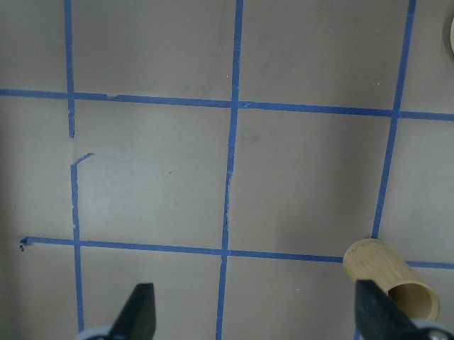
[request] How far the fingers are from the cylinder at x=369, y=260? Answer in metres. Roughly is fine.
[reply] Around 0.37 metres to the cylinder at x=369, y=260.
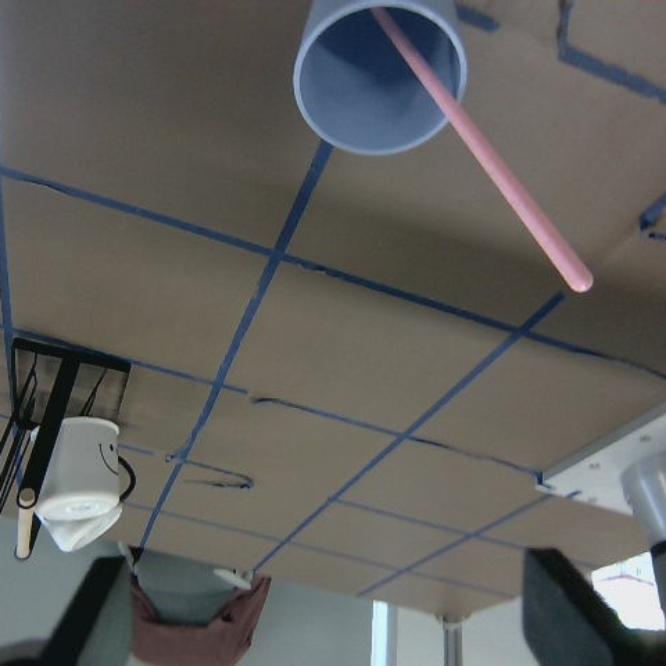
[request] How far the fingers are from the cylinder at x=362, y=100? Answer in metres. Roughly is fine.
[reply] Around 0.25 metres to the cylinder at x=362, y=100.
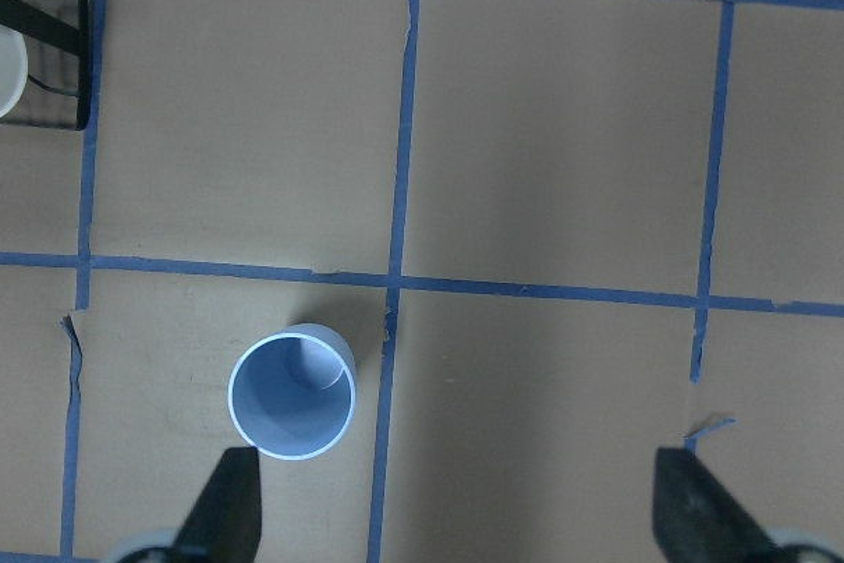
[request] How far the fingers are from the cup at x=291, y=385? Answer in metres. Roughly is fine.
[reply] Around 0.35 metres to the cup at x=291, y=385.
